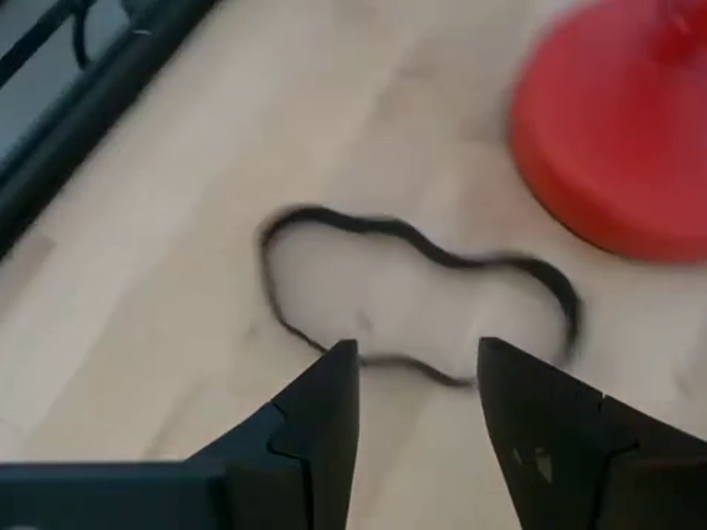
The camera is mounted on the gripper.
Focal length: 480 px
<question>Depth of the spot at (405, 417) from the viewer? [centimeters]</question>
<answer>About 19.7 cm</answer>
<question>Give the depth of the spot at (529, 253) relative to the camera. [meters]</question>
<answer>About 0.218 m</answer>
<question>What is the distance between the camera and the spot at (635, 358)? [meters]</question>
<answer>About 0.200 m</answer>
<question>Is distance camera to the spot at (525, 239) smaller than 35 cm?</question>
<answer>Yes</answer>
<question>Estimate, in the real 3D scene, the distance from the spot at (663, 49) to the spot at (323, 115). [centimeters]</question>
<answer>About 16.6 cm</answer>
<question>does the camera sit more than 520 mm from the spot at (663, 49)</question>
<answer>No</answer>
